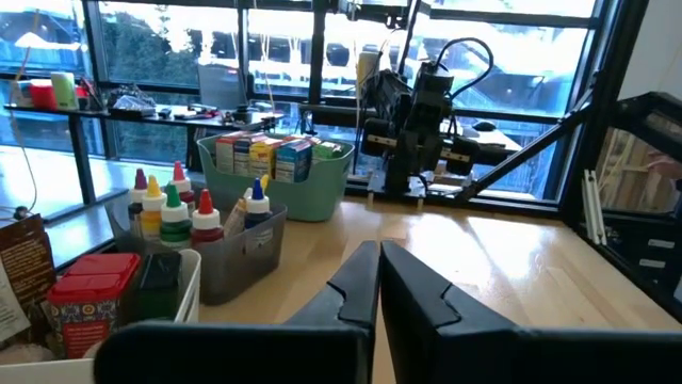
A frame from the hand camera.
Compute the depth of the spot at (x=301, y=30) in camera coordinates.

approximately 2.99 m

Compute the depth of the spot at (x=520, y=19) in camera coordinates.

approximately 2.76 m

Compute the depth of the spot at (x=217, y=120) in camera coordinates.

approximately 2.05 m

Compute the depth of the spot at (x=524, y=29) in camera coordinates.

approximately 2.77 m

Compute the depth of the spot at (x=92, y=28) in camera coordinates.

approximately 3.21 m

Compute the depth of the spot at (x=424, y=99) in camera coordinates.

approximately 0.56 m

